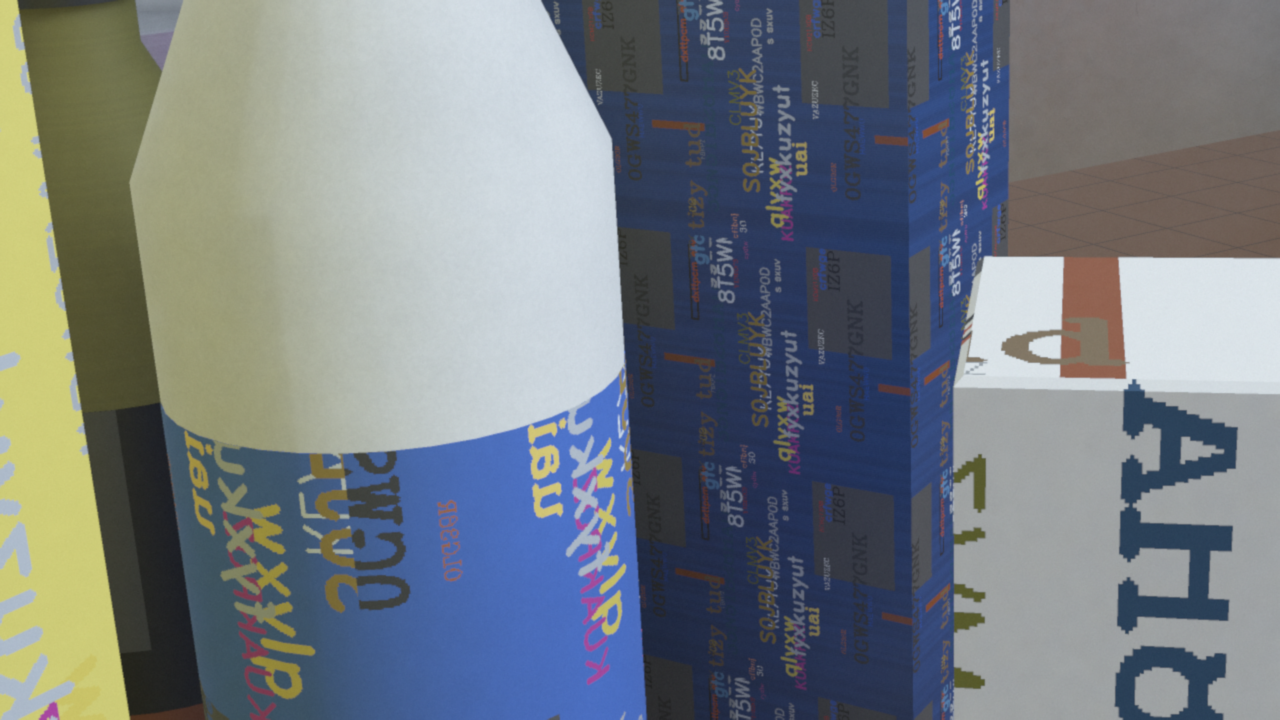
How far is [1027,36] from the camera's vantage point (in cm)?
284.9

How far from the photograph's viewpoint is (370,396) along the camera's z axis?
0.273 metres

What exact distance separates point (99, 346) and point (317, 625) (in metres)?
0.100

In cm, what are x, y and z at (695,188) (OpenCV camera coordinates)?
(1.1, -3.5, 38.6)

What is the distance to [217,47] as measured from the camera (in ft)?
0.895

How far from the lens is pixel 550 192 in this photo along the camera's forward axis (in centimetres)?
27.8

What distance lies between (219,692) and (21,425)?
0.145 meters

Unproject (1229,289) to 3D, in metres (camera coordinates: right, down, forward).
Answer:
(0.057, -0.007, 0.184)

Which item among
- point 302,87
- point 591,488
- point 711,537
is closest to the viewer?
point 302,87

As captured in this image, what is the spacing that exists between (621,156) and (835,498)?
84 mm

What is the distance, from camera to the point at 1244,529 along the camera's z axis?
16.2cm

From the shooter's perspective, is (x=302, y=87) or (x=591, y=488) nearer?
(x=302, y=87)

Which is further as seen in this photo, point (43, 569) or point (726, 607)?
point (726, 607)

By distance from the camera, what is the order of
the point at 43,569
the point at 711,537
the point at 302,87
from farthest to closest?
the point at 711,537 → the point at 302,87 → the point at 43,569

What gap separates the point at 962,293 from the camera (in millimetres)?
389

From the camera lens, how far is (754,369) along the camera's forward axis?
1.284ft

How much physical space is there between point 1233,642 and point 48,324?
10.9cm

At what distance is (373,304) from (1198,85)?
8.831ft

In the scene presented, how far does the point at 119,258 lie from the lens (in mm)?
358

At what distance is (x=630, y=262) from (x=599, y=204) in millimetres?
110

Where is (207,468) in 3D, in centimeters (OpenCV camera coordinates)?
(-6.6, 1.7, 28.8)

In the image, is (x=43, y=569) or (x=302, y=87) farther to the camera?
(x=302, y=87)

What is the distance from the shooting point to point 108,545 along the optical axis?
371mm
